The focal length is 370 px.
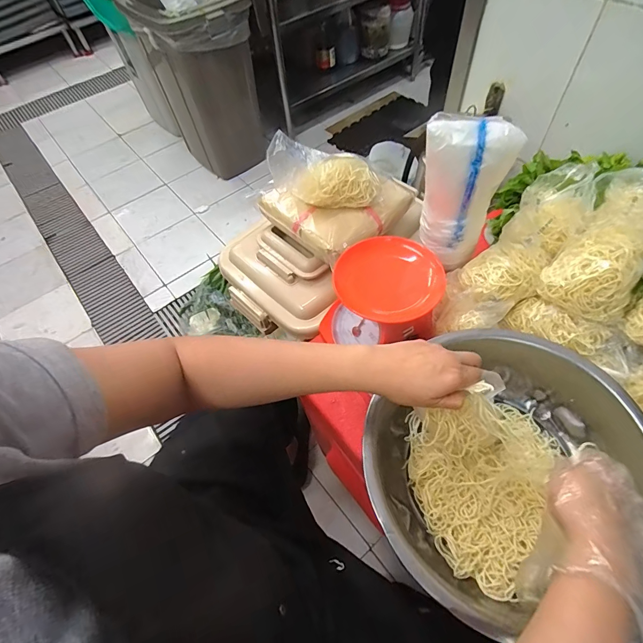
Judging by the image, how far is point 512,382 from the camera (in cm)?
60.0

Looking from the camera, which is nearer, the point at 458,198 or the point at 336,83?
the point at 458,198

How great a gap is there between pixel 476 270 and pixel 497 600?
44.8 cm

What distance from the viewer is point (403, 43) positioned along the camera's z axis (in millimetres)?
2161

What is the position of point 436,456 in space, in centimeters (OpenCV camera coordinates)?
(16.7, 19.6, 54.2)

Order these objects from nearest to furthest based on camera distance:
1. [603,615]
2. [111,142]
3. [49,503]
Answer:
[49,503] → [603,615] → [111,142]

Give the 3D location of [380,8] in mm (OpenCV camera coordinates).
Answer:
(313, -1647, 1952)

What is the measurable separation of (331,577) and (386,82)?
104.40 inches

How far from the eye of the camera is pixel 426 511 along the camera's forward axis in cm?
52.0

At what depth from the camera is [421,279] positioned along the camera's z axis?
53.5cm

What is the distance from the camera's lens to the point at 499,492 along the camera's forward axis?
49.4cm

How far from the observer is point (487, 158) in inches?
19.98

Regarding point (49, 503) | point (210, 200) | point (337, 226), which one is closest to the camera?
point (49, 503)

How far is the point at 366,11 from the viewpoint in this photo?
1931 mm

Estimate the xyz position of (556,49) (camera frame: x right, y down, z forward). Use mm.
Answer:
(472, -545, 741)

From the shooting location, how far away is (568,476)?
392mm

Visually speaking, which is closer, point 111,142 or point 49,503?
point 49,503

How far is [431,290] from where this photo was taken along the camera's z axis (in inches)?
21.01

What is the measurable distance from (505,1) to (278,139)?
0.544 meters

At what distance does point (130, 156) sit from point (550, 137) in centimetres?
227.8

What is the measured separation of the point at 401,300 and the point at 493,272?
0.563 feet

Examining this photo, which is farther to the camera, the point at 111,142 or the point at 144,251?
the point at 111,142

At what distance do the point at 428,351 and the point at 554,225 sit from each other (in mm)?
321
